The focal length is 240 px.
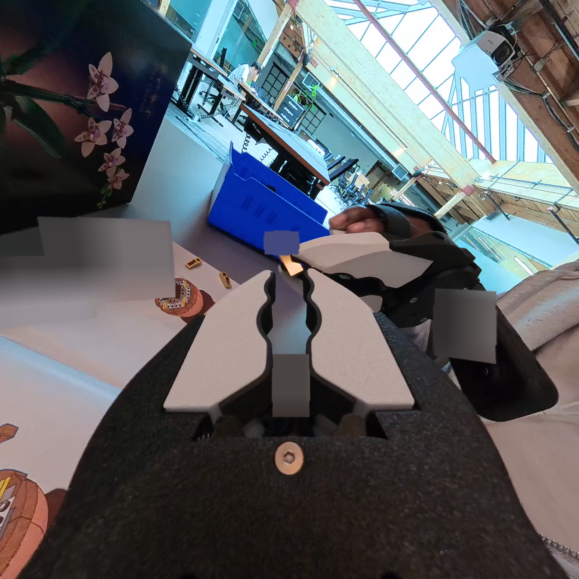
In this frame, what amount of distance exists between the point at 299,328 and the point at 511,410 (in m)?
0.254

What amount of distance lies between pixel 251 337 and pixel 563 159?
5.524 m

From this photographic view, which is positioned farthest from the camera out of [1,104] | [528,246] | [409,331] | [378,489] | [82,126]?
[528,246]

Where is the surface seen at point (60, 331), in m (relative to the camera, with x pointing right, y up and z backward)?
(-0.162, -0.030, -0.172)

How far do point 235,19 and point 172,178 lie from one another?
6.904 metres

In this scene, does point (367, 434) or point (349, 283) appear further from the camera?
point (349, 283)

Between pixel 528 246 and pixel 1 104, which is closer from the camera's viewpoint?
pixel 1 104

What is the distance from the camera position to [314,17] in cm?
488.3

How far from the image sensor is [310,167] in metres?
1.705

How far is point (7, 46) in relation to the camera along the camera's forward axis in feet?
0.413

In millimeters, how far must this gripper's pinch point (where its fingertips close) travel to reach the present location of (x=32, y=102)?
193

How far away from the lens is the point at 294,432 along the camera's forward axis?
22.3 cm

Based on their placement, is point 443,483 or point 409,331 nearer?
point 443,483

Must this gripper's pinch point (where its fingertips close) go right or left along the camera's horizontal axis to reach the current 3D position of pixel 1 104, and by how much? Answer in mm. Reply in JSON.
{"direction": "left", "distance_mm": 165}

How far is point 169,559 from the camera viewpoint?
38 millimetres

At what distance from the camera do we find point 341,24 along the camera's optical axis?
15.923 ft

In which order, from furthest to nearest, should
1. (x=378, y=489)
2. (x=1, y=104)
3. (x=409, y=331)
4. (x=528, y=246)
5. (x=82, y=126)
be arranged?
1. (x=528, y=246)
2. (x=409, y=331)
3. (x=82, y=126)
4. (x=1, y=104)
5. (x=378, y=489)

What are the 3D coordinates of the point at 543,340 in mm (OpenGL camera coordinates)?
(250, -51, -240)

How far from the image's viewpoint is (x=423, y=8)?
156.18 inches

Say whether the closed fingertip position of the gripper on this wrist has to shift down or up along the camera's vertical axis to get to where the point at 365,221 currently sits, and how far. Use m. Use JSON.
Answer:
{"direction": "up", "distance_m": 0.037}

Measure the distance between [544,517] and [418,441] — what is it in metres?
0.206

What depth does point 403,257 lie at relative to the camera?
0.481 feet

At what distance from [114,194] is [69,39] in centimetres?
15.4

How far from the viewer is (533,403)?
0.134 metres

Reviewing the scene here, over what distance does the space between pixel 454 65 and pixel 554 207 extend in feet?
11.306

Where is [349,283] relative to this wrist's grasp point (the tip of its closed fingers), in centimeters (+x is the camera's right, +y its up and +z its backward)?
(4.2, -0.4, -2.9)
